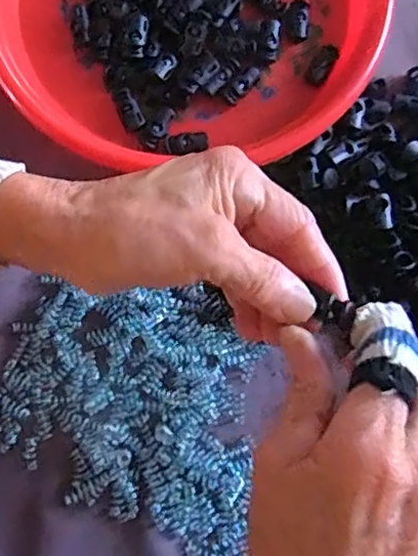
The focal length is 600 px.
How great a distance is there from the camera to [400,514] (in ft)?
0.705

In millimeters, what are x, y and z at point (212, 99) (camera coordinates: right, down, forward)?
(2, -112, 363)

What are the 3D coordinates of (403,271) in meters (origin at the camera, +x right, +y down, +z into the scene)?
(0.106, -0.006, 0.339)

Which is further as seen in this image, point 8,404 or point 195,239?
point 8,404

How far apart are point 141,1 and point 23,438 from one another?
0.270 meters

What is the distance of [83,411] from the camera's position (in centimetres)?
35.2

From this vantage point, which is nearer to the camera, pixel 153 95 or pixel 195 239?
pixel 195 239

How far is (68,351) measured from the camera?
353 mm

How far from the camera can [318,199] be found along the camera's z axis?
34.9 centimetres

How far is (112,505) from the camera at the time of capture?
0.348m

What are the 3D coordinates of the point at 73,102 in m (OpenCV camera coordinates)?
(-0.087, -0.112, 0.365)

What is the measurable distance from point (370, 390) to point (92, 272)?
11.6cm

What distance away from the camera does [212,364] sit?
35.5cm

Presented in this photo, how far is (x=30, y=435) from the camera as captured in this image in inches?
13.82

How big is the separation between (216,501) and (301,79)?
25.2 centimetres

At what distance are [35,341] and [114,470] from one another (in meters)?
0.083

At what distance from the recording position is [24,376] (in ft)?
1.153

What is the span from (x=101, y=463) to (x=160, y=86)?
0.220 meters

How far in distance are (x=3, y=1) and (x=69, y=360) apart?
22.9cm

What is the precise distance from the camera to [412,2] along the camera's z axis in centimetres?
37.9
